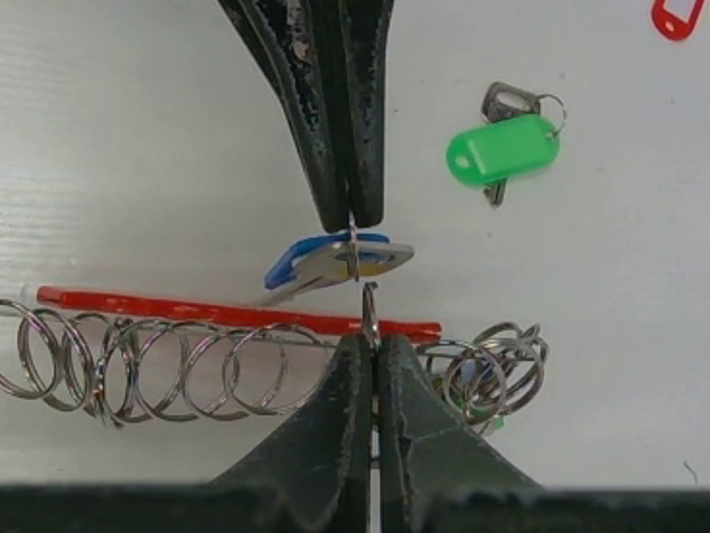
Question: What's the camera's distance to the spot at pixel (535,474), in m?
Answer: 0.261 m

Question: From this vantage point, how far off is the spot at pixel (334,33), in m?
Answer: 0.117 m

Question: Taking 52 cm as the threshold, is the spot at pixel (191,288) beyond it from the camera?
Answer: No

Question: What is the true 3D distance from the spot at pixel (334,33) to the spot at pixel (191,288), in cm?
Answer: 13.9 cm

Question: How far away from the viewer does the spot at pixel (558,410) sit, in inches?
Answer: 10.6 in

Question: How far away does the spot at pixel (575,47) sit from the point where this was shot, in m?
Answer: 0.318 m

